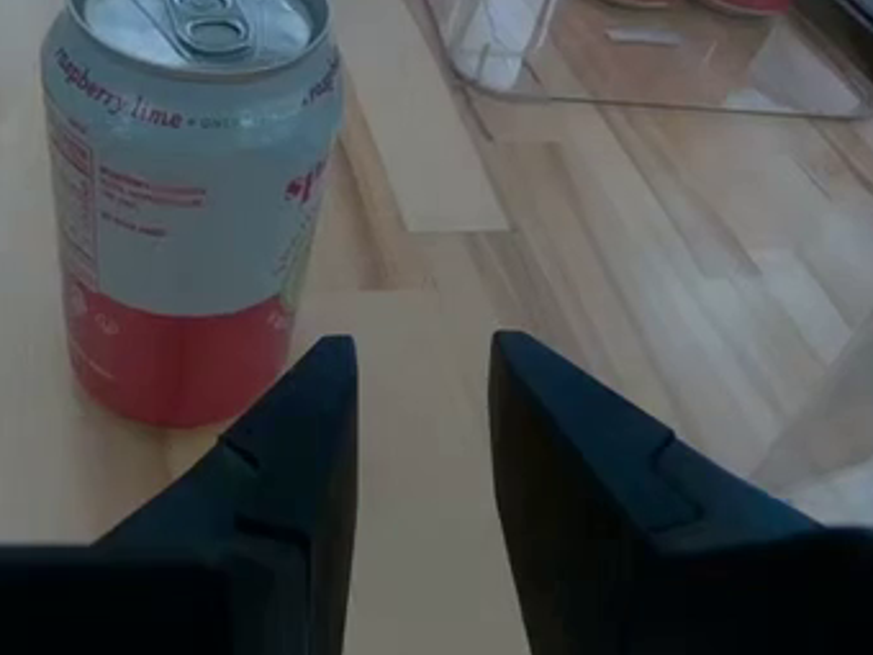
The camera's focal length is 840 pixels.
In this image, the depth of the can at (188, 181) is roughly 0.169 m.
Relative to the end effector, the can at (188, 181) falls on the left.
